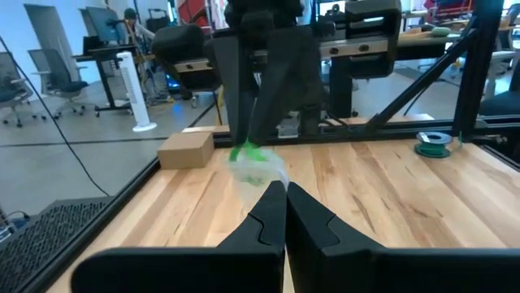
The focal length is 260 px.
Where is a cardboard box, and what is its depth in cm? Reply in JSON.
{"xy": [184, 153], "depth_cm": 59.8}
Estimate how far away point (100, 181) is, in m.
2.187
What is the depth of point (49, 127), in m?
3.895
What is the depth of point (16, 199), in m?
2.045
